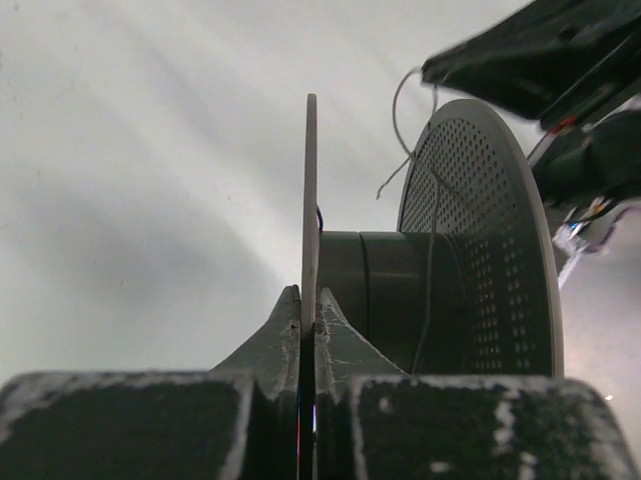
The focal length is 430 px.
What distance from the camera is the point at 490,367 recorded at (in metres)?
0.139

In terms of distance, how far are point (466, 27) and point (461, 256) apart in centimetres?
49.2

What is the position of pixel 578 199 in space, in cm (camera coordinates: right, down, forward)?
(30.5, -4.8, 51.1)

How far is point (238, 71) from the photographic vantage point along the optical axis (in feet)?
1.423

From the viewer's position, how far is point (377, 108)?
1.578 feet

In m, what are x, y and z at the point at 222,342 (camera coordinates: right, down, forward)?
(-0.087, 0.091, 0.381)

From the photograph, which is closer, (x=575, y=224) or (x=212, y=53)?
(x=212, y=53)

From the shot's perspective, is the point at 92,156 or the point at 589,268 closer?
the point at 92,156

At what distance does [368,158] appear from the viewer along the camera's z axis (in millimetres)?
465

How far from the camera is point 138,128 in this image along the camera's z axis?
39.0 centimetres

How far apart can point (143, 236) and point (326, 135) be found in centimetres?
20.8

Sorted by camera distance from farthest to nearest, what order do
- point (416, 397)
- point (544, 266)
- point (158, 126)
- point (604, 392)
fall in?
point (604, 392) → point (158, 126) → point (544, 266) → point (416, 397)

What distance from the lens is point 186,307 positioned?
376mm

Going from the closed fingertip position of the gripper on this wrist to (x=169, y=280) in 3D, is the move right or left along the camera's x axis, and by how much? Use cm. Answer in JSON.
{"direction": "left", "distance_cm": 12.8}

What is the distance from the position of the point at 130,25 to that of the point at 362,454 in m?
0.471

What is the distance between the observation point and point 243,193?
0.412 m

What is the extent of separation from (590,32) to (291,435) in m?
0.251

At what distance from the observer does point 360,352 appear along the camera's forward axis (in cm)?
8.7

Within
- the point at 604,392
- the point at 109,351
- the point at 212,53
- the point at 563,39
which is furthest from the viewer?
the point at 604,392

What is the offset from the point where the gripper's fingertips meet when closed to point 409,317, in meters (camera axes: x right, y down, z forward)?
(0.038, 0.011, 0.020)

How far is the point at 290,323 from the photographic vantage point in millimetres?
105

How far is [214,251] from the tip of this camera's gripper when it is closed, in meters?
0.261

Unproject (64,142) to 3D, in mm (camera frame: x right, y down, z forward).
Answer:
(-221, -84, 366)

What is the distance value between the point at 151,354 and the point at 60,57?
0.276m

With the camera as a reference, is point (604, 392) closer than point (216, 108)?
No

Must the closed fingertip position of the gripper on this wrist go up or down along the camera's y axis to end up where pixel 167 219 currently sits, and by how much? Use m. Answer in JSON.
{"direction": "up", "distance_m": 0.038}

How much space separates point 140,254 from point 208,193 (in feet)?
0.269
